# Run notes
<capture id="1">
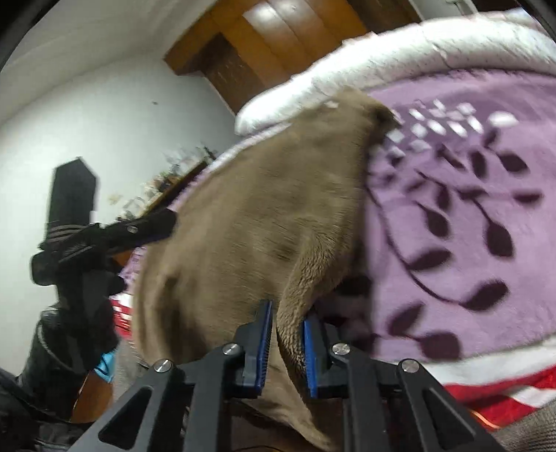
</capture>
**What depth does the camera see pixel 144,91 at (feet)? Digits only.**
7.5

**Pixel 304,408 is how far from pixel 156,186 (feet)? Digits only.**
8.2

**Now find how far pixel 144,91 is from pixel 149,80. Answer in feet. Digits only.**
0.9

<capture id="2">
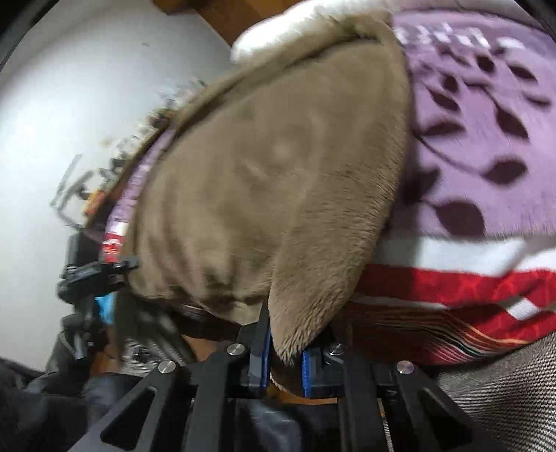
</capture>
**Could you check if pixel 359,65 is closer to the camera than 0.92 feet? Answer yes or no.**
yes

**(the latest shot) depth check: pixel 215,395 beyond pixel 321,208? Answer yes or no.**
no

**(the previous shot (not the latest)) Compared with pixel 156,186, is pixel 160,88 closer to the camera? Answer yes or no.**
no

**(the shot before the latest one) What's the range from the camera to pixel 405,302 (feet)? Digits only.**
0.3

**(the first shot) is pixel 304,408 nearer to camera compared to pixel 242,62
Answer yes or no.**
yes

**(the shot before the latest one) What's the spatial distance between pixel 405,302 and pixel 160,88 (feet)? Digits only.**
11.9

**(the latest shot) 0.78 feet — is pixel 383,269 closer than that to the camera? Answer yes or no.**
yes

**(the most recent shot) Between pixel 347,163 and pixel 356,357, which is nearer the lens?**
pixel 356,357

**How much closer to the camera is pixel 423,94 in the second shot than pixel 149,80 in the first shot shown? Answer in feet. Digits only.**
7.4

